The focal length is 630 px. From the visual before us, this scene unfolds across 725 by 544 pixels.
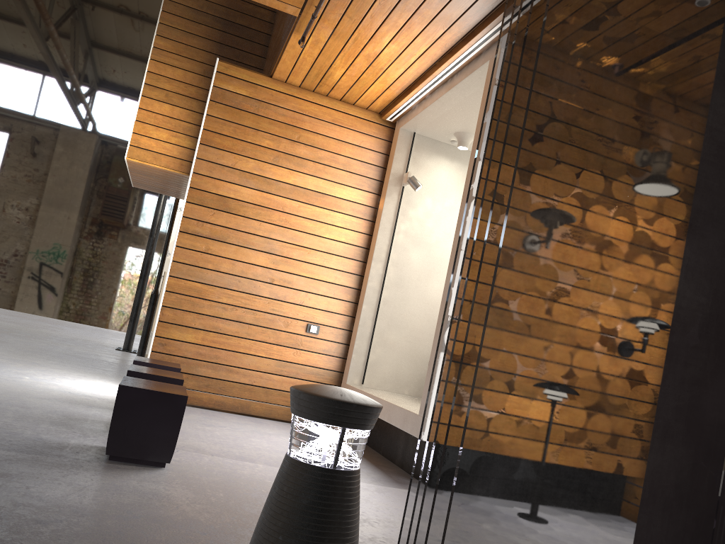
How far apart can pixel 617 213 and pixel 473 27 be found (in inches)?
126

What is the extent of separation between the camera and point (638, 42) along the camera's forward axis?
151 centimetres

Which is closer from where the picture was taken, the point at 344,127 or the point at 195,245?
the point at 195,245

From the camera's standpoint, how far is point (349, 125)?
597cm

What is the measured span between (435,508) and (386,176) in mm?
4869

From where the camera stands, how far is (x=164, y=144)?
21.6 feet

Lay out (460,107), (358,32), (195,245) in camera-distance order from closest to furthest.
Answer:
(358,32)
(460,107)
(195,245)

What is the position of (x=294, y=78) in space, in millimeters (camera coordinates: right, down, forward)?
(-610, -2025, 5661)

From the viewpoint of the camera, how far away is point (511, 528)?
1400 mm

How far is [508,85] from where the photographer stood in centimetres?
156

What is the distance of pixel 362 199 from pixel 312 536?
466 centimetres

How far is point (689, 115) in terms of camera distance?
1554mm

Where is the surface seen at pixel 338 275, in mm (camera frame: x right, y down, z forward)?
(-231, -260, 5928)

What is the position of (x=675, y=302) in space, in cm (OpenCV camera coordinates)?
(77, 0, 154)

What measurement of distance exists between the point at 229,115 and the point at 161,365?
239cm

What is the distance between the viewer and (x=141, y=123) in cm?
652

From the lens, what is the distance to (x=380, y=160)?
606 cm

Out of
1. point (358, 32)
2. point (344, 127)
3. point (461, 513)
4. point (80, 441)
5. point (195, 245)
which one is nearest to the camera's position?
point (461, 513)

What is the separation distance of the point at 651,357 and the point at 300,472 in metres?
0.94

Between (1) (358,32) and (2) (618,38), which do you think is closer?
(2) (618,38)

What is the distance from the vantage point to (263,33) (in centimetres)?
691

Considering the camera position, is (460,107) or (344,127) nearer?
(460,107)

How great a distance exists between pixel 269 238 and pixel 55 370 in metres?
2.48
